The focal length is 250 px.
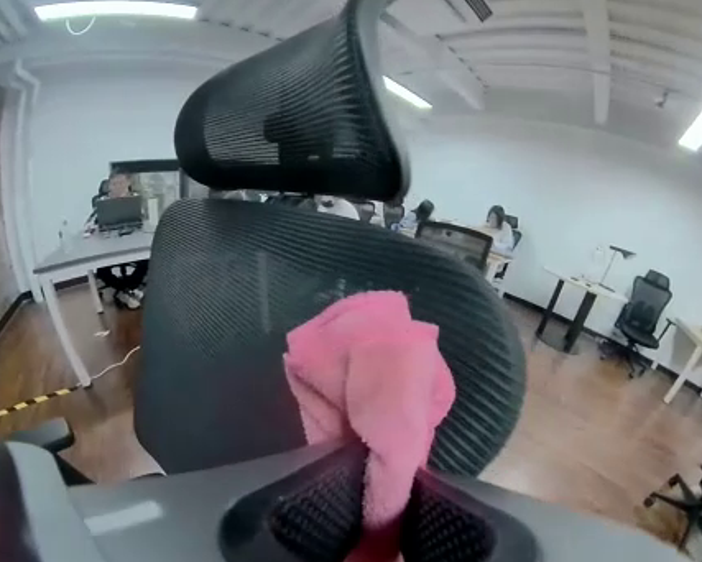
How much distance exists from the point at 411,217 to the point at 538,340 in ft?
6.634

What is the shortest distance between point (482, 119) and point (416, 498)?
420.4 centimetres

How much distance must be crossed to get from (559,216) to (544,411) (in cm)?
245.4

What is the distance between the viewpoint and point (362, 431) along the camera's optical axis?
85 millimetres

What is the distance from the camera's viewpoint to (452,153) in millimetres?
3420

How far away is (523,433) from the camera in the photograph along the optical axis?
1037 mm

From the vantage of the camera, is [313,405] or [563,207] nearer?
[313,405]

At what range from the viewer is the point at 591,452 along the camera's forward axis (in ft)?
2.673

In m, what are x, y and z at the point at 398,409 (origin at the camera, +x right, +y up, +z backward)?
(0.017, -0.047, -0.081)

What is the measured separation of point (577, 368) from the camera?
1.615 meters

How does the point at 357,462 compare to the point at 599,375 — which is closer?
the point at 357,462

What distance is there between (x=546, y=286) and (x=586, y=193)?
127.9cm

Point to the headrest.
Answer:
[295,110]

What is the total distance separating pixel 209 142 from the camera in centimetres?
25.8

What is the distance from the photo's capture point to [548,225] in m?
2.515

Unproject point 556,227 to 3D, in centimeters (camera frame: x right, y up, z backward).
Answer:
(249.0, 75.2, -243.3)

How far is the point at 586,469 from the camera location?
73.0cm

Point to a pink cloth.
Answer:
(367, 373)

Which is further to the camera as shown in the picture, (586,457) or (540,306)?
(540,306)
